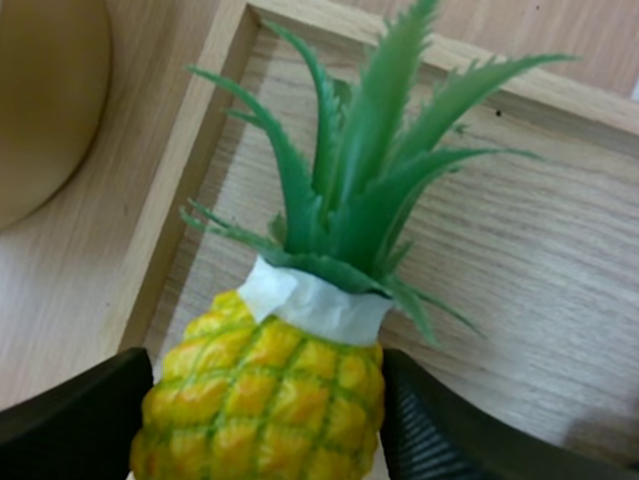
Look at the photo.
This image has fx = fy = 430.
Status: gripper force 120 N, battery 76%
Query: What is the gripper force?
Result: 120 N
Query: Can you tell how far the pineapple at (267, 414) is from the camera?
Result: approx. 7.9cm
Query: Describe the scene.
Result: A toy pineapple with a yellow body and green leaves is between two black gripper fingers, with a white band around its neck. Beneath it is a shallow wooden tray with a raised rim. A smooth tan object with a rounded edge is partly visible at the upper left.
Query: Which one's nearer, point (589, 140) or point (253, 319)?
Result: point (253, 319)
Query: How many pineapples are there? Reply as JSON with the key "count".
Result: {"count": 1}
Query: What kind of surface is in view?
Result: It's a light surface with a wood grain.
